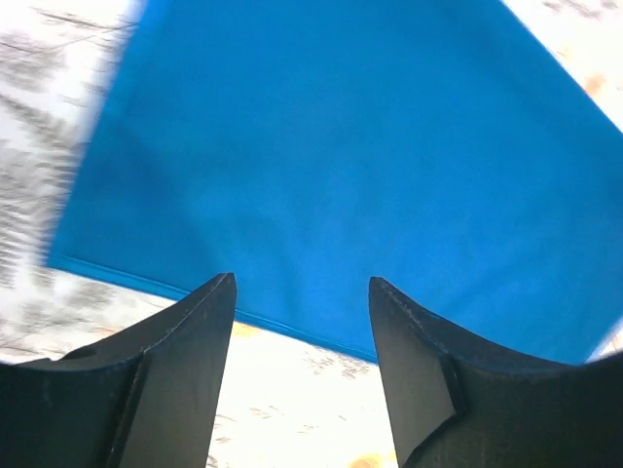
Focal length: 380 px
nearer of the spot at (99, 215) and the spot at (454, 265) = the spot at (99, 215)
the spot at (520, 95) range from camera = 24.4 centimetres
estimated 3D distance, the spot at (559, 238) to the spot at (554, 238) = 0.6 centimetres
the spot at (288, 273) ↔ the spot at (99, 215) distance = 11.2 centimetres
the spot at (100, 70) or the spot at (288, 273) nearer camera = the spot at (100, 70)
